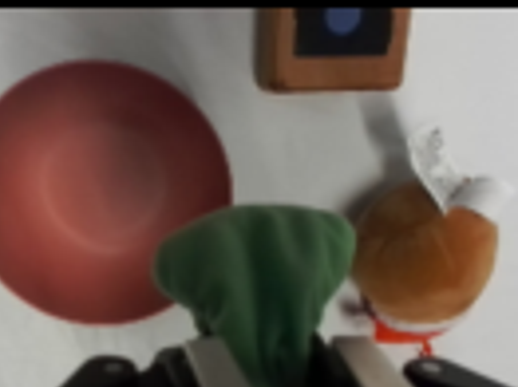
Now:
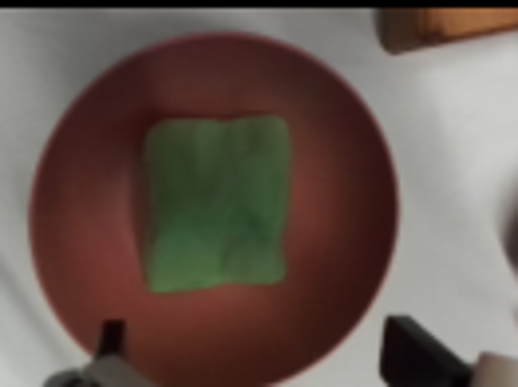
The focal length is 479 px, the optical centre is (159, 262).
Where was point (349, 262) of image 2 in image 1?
hidden
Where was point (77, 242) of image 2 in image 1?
[4, 195]
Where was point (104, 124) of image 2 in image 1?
[35, 109]
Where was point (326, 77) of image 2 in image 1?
[190, 105]
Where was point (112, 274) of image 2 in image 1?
[31, 224]
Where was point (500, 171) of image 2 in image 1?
[336, 193]
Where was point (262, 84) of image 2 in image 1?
[155, 100]
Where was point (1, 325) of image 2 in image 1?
out of view
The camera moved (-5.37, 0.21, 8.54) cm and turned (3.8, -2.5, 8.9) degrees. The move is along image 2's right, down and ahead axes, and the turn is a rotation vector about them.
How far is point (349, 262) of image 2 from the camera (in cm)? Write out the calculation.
Same point in image 1: hidden, so can't triangulate
Depth by eye ≈ 24.5 cm
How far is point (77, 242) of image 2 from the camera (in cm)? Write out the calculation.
Same point in image 1: (4, 195)
Lens distortion: small
Without the rotation = (4, 195) rotated by (-3.8, 2.5, -8.9) degrees = (22, 250)
Disparity in x = 22 - 77 = -55 px
Pixels from centre = 22 - 159 = -137 px
Depth = (focal length × move right - pixels from centre × move ahead) / disparity = (479 × (-5.37) - (-137) × 8.54) / (-55) = (-2572.23 - (-1169.98)) / (-55) = -1402.25 / (-55) = 25.5 cm
